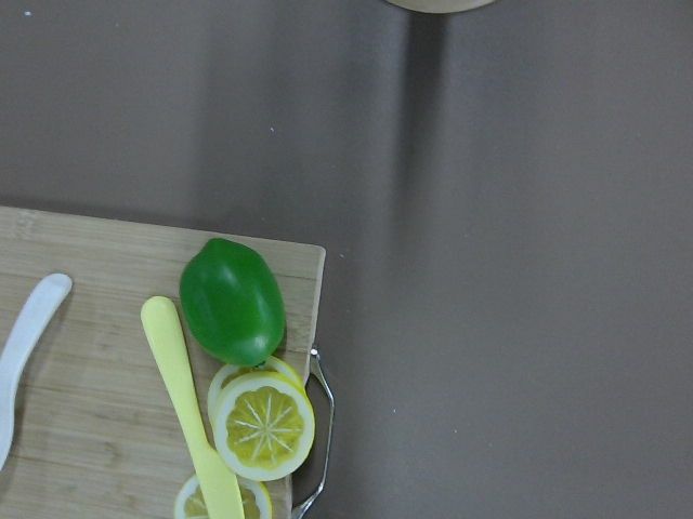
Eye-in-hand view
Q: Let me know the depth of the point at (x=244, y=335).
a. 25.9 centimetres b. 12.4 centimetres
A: a
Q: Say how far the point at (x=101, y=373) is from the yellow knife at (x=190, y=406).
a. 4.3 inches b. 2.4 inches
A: b
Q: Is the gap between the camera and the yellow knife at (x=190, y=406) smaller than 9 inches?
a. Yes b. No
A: b
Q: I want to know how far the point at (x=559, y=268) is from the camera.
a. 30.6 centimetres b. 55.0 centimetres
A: a
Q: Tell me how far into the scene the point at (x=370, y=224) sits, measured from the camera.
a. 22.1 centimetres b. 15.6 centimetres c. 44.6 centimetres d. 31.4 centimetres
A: d
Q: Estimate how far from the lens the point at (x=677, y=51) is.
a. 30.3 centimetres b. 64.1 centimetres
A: a
